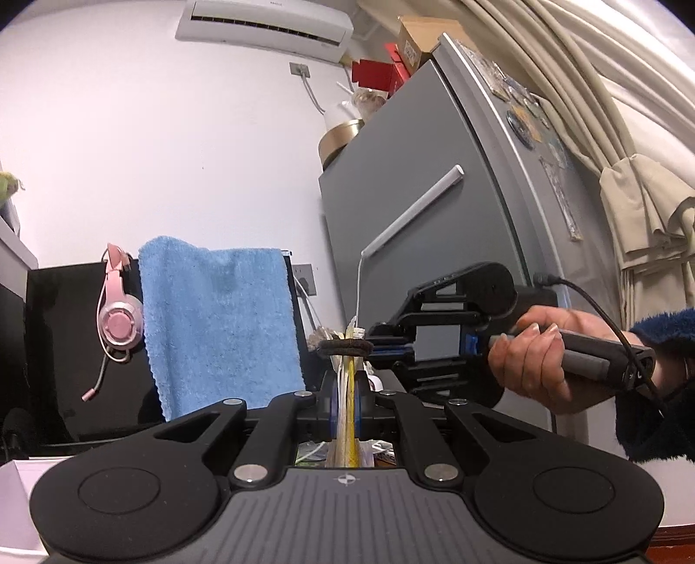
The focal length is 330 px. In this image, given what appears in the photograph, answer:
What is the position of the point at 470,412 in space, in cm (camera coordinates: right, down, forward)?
(3.5, 3.2, 8.6)

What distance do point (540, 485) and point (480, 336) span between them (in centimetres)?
19.8

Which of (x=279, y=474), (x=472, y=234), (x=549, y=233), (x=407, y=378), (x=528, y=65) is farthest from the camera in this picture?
(x=528, y=65)

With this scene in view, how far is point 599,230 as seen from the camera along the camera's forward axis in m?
0.54

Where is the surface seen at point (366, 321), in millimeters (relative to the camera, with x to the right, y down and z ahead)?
(41, 41, 743)

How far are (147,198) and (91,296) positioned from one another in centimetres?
35.0

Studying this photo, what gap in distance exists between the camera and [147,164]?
71.4 cm

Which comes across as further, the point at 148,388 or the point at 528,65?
the point at 528,65

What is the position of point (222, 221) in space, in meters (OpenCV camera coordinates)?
(-0.334, -0.219, 0.793)

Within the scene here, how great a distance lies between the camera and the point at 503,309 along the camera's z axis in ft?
0.78

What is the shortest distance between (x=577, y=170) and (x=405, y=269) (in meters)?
0.50

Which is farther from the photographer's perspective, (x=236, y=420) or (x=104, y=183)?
(x=104, y=183)

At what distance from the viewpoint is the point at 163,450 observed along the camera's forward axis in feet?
0.20

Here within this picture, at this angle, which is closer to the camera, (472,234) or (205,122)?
(472,234)

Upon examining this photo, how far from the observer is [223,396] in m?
0.57

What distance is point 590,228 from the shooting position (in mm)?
481

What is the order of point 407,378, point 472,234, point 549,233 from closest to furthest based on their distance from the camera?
point 407,378 → point 549,233 → point 472,234

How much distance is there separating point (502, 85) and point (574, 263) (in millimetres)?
346

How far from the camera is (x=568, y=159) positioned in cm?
54.9

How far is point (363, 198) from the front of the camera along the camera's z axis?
705mm

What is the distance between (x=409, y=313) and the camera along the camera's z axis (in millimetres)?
235

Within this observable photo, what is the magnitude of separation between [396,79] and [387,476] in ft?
2.49

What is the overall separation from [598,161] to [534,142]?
293mm
